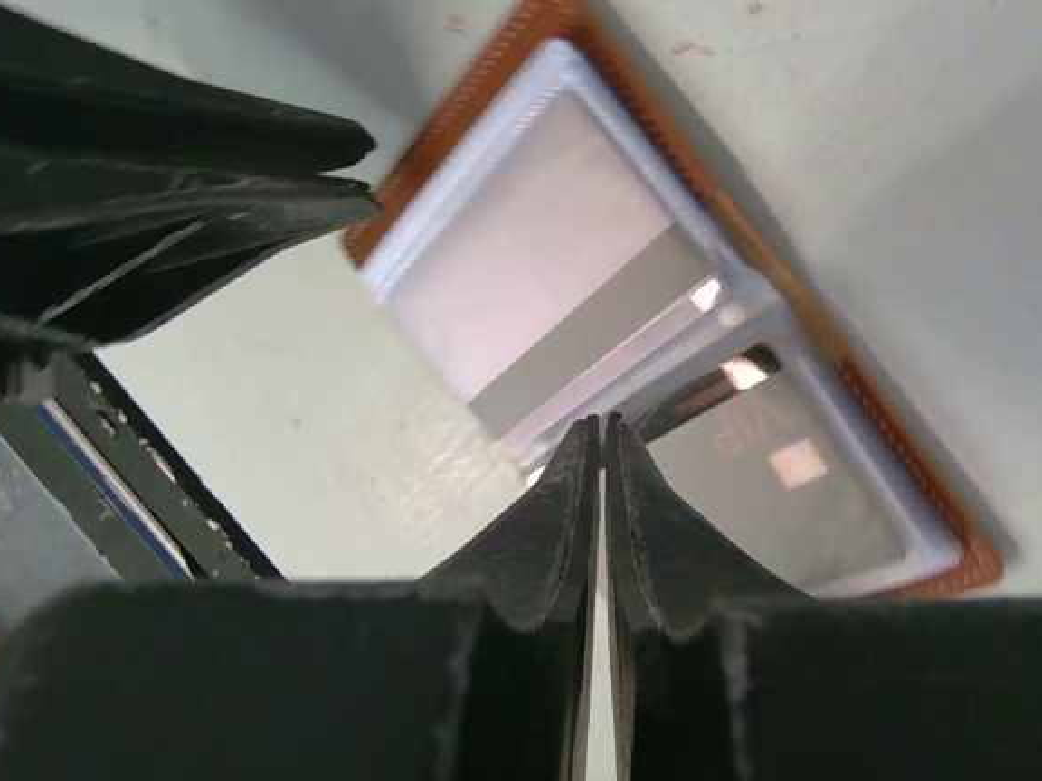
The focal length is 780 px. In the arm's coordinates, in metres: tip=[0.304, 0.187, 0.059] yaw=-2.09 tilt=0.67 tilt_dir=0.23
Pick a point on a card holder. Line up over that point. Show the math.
Card holder: pixel (684, 311)
Where the gripper would land: (668, 373)
Offset right in the image ≈ 0.004 m
Offset up in the image ≈ 0.015 m
Image right, in the arm's axes = (cos(yaw), sin(yaw)) = (cos(-2.09), sin(-2.09)) = (-0.496, -0.868)
Image up, in the arm's axes = (-sin(yaw), cos(yaw)) = (0.868, -0.496)
Move = offset right × image right + offset up × image up = 0.004 × (-0.496, -0.868) + 0.015 × (0.868, -0.496) = (0.011, -0.011) m
Goal = tip + move = (0.304, 0.187) + (0.011, -0.011) = (0.315, 0.176) m
Length of the move = √(0.011² + (-0.011)²) = 0.016 m
Lined up to begin with (within 0.02 m)? 0.016 < 0.02, so yes
